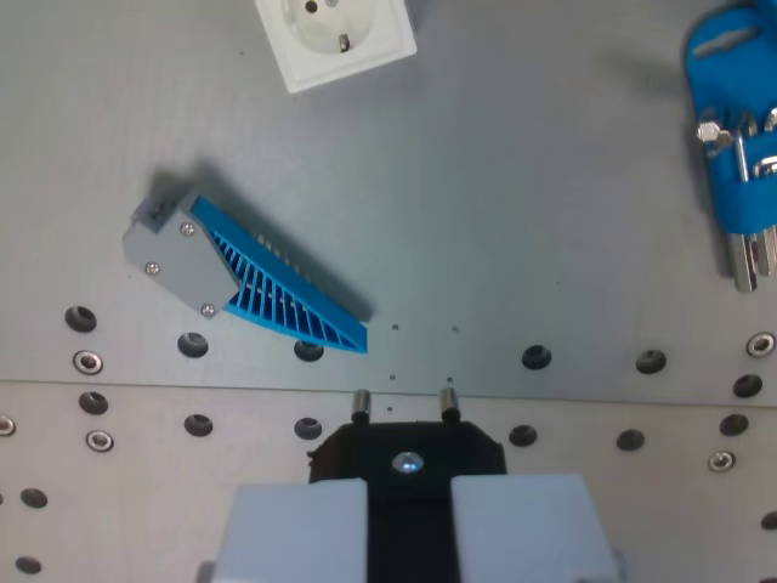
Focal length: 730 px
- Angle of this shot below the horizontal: 62 degrees
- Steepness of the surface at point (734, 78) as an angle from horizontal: 11 degrees
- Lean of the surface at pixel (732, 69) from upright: 80 degrees
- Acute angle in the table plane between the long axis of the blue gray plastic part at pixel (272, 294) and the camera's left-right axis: 44 degrees
